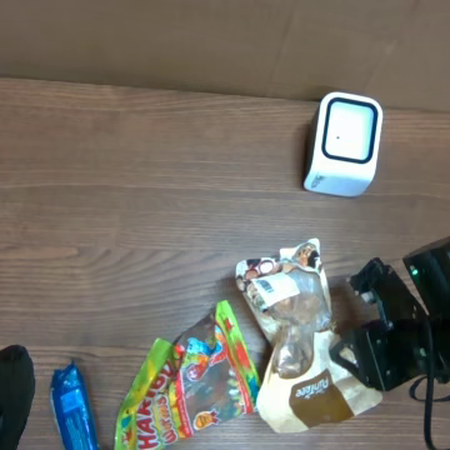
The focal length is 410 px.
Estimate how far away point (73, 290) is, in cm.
50.7
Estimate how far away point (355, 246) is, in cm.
58.0
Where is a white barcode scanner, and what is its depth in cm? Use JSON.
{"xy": [349, 116], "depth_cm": 55.1}
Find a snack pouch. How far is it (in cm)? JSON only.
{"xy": [194, 389], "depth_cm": 44.4}
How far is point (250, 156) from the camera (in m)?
0.603
